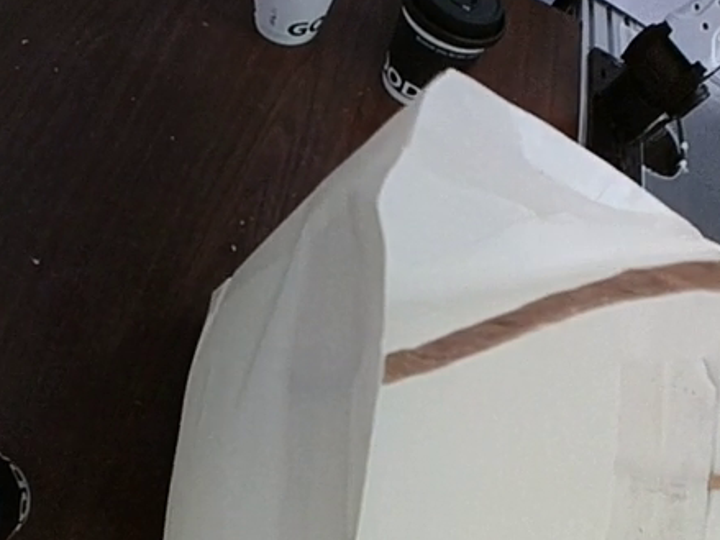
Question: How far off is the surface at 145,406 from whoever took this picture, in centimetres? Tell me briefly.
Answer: Seen from the camera, the surface at 145,406 lies at a depth of 34.9 cm.

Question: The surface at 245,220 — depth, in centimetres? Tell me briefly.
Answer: Looking through the camera, the surface at 245,220 is about 41.3 cm away.

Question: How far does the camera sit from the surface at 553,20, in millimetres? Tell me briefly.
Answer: Seen from the camera, the surface at 553,20 lies at a depth of 605 mm.

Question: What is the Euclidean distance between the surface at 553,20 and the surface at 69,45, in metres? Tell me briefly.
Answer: The real-world distance between the surface at 553,20 and the surface at 69,45 is approximately 0.539 m.

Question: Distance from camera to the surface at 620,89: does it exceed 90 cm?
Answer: No

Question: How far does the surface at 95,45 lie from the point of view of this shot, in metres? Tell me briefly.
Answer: From the viewpoint of this photo, the surface at 95,45 is 0.434 m away.

